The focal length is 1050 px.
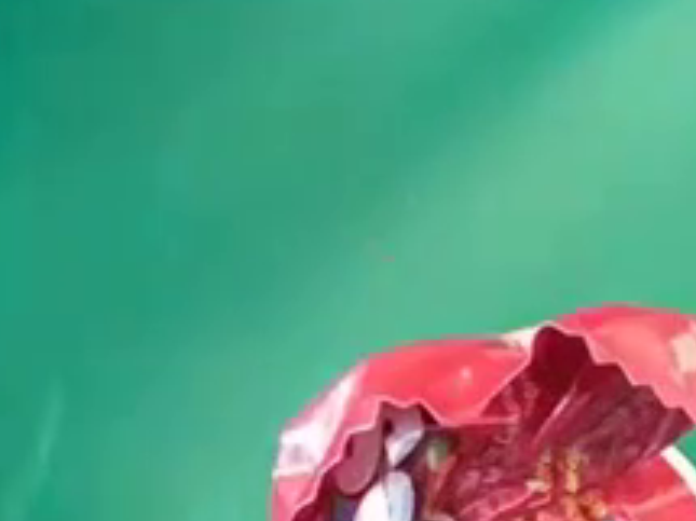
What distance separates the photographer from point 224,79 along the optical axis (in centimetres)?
28.4

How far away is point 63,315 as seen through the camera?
0.791 ft

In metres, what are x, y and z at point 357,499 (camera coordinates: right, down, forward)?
(0.001, 0.023, 0.100)

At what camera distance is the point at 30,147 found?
0.253m

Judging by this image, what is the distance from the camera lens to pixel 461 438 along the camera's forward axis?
0.356ft

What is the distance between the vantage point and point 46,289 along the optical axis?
24.2 centimetres

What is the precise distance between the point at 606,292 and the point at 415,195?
0.067 meters

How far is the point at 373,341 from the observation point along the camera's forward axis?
276 millimetres

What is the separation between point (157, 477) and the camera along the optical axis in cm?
23.7

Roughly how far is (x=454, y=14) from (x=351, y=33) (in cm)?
3.9

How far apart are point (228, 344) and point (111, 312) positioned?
30mm

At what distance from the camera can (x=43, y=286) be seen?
0.793 ft

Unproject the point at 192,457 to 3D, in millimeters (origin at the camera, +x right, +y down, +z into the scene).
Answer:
(-37, 47, 243)

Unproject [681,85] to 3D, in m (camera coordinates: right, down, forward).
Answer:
(0.110, -0.057, 0.363)

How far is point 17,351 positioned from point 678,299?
0.661 ft

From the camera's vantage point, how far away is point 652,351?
0.107 meters

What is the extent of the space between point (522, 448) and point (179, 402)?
146 mm
